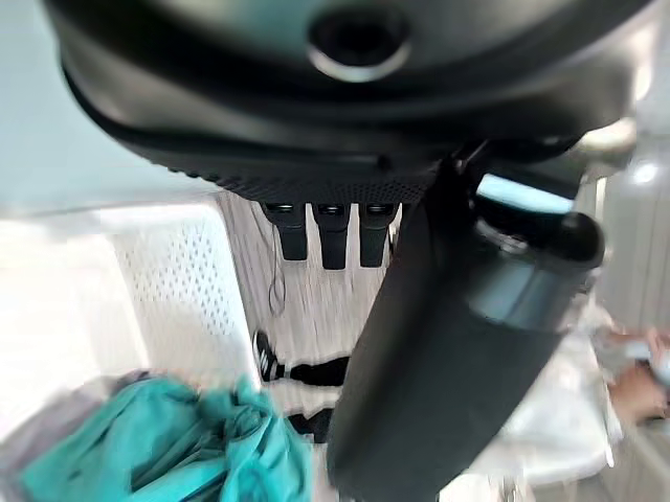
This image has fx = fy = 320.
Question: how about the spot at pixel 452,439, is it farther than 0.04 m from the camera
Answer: yes

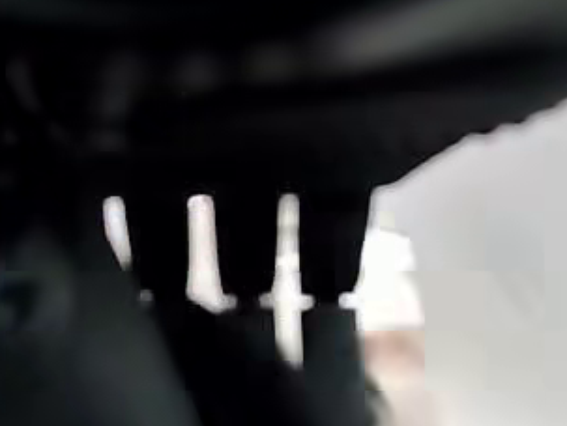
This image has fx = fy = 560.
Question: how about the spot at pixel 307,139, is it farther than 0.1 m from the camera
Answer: no

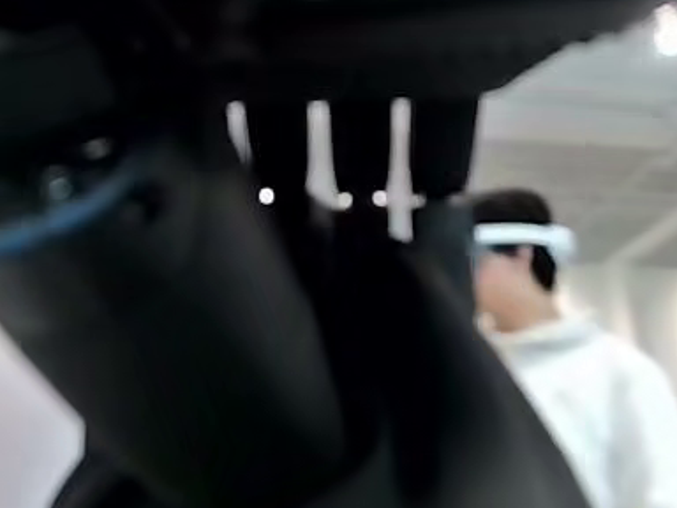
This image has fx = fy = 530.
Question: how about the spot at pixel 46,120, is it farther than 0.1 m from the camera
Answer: no

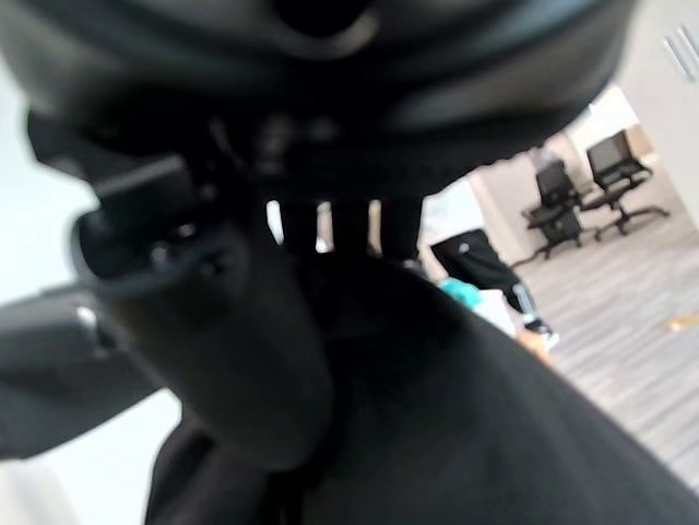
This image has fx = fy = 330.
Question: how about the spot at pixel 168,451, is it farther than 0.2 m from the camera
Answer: no

